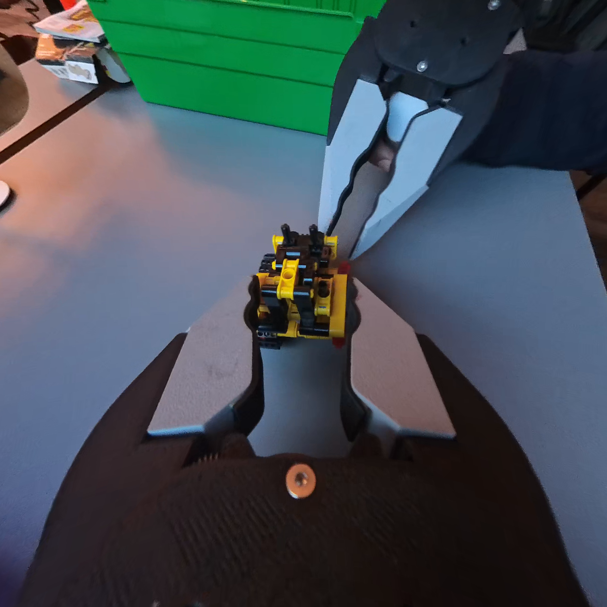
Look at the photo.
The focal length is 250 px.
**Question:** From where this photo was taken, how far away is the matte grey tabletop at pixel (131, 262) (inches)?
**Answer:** ~8.3 inches

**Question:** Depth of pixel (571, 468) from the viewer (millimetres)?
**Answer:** ~143 millimetres

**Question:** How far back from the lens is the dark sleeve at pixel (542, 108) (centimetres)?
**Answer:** ~23.0 centimetres

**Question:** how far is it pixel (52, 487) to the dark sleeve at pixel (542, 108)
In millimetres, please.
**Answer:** ~455 millimetres

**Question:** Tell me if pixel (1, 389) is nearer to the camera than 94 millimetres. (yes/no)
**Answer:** No

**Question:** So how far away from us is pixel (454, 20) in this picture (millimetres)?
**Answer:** ~139 millimetres

